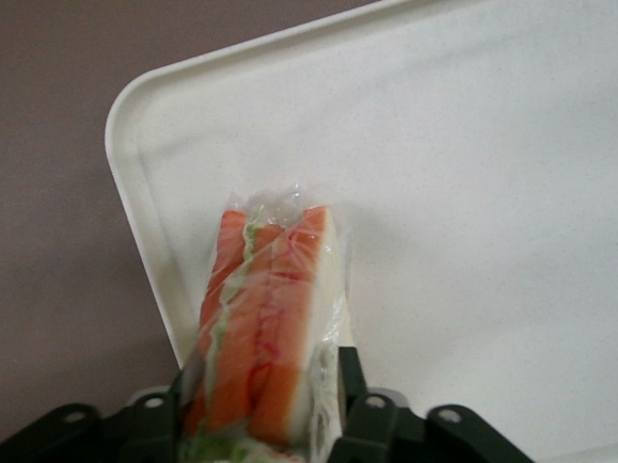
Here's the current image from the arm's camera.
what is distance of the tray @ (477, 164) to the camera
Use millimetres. 200 mm
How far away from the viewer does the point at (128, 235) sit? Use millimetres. 213 mm
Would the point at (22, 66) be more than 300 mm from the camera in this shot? no
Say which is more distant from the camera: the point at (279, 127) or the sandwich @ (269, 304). the point at (279, 127)
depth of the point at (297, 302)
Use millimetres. 155 mm
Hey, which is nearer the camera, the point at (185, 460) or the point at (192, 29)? the point at (185, 460)
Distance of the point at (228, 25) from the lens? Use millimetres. 196 mm
